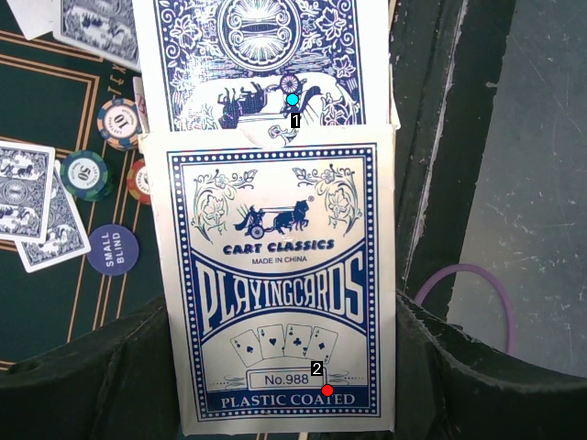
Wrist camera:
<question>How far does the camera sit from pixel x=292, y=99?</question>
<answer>Its depth is about 97 millimetres.</answer>
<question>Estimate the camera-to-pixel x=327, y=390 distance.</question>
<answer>Close to 103 millimetres.</answer>
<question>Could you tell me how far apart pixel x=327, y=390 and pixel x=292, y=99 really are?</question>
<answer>It comes to 76 millimetres.</answer>
